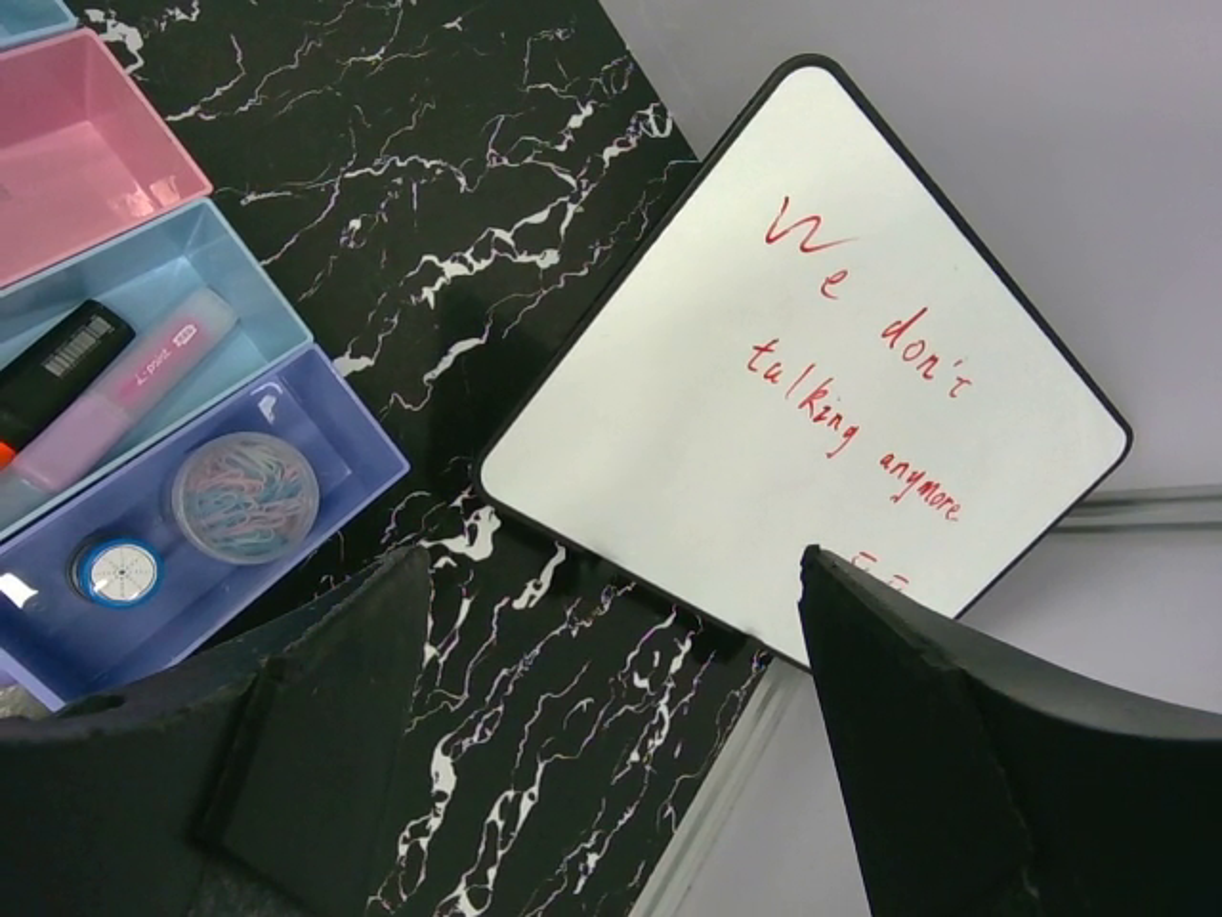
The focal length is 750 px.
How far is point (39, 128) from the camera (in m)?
0.34
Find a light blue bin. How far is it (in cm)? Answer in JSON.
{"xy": [188, 249], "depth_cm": 36.2}
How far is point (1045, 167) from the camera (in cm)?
46.5
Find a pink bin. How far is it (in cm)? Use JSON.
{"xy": [96, 167], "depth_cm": 35.4}
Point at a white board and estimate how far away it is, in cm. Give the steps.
Location: (812, 367)
Opposite edges: (689, 605), (973, 233)
Size in pixels = √((973 − 689)² + (605 − 233)²) = 468 px
Actual size ≈ 29.5 cm
Distance = focal length × actual size ÷ size in pixels = 750 × 29.5 ÷ 468 = 47.3 cm
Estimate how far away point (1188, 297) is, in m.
0.47
